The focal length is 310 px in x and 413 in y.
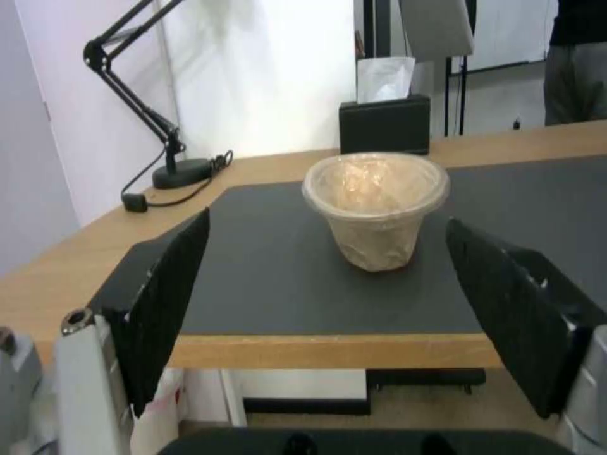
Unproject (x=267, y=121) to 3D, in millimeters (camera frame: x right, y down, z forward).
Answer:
(-99, -230, 871)

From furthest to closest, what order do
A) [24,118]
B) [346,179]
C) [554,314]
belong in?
[24,118], [346,179], [554,314]

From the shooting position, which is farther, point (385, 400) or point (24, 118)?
point (385, 400)

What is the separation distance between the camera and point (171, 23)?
83.6 cm

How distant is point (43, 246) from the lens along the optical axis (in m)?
0.877

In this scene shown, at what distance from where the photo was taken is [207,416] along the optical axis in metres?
1.165

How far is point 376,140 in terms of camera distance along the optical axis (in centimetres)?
68.4

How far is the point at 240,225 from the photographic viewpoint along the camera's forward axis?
47.5 centimetres

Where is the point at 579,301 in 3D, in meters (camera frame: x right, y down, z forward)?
(0.069, 0.013, 0.075)

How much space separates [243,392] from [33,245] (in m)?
0.777

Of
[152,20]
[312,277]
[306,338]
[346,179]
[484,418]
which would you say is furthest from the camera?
[484,418]

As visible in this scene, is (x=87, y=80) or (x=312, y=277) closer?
(x=312, y=277)

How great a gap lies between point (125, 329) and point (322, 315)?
220 millimetres

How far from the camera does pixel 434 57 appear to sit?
1.879 metres

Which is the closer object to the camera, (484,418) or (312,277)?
(312,277)

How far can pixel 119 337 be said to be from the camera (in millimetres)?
74

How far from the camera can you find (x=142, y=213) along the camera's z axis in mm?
582

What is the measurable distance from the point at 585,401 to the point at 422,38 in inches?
83.45

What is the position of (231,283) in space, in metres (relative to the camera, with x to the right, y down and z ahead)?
(-0.081, 0.046, 0.347)

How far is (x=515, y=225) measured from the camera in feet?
1.191

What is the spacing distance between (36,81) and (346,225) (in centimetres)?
106.3

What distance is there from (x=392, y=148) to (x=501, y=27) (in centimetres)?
237.9

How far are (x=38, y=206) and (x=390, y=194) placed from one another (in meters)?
0.993
